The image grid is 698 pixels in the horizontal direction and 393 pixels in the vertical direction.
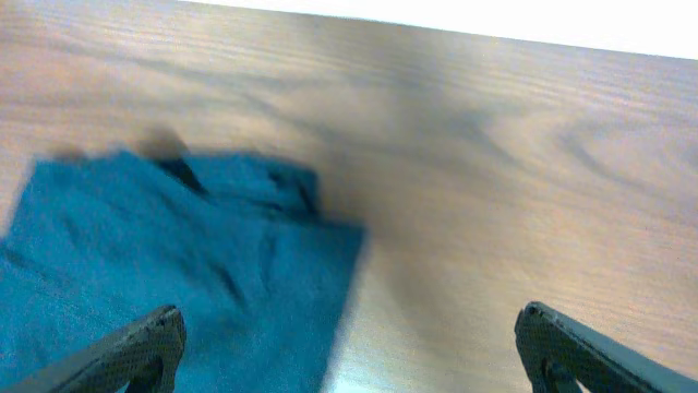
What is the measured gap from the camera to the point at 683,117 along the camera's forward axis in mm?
292

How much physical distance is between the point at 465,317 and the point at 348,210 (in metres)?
0.119

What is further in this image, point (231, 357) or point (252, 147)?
point (252, 147)

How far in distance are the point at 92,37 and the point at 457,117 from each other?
357 mm

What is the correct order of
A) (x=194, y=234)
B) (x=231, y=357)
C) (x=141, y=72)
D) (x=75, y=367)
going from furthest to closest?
(x=141, y=72) → (x=194, y=234) → (x=231, y=357) → (x=75, y=367)

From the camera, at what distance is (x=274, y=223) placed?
253 mm

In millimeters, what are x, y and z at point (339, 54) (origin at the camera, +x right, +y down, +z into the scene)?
(-11, -131, 323)

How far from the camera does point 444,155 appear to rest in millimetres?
293

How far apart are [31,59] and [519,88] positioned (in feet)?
1.500

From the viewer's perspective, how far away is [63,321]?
23.1cm

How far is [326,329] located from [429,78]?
225 mm

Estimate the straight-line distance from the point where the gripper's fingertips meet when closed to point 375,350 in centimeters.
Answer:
18.1

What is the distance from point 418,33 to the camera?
325 mm

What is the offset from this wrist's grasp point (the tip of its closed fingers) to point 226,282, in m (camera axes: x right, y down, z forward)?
(-0.084, 0.024, 0.143)

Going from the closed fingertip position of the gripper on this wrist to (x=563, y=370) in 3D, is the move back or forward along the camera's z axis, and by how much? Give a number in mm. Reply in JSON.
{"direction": "back", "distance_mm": 18}

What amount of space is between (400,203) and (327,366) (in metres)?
0.131

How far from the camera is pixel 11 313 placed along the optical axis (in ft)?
0.768

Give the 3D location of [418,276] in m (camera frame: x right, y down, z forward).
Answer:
(0.050, 0.060, 0.269)

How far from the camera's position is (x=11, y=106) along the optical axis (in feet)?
1.065

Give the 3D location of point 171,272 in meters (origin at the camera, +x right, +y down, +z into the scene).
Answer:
(-0.123, 0.051, 0.240)

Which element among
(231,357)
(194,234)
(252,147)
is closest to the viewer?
(231,357)

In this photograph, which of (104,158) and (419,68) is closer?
(104,158)

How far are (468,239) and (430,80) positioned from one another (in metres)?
0.143

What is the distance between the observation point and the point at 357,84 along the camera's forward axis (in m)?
0.314

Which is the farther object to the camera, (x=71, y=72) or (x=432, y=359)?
(x=71, y=72)

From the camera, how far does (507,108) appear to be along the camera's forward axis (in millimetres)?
302

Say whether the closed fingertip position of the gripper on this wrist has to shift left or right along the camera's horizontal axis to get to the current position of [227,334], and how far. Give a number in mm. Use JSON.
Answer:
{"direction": "left", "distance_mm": 79}
